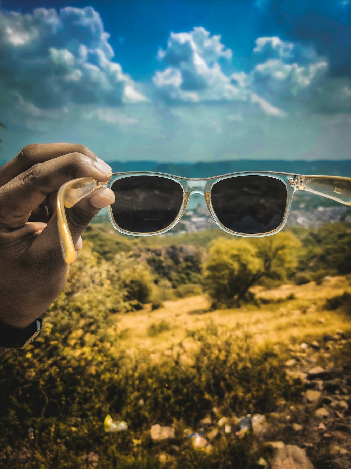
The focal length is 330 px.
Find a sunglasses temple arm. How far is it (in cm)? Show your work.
Location: (68, 201)
Endpoints: (65, 261), (79, 178)
Size in pixels = √((79 − 65)² + (261 − 178)²) = 84 px
Actual size ≈ 5.0 cm
Depth = focal length × actual size ÷ size in pixels = 330 × 5.0 ÷ 84 = 19.6 cm
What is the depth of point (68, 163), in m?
0.24
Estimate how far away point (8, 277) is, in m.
0.27
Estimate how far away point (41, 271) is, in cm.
27.3
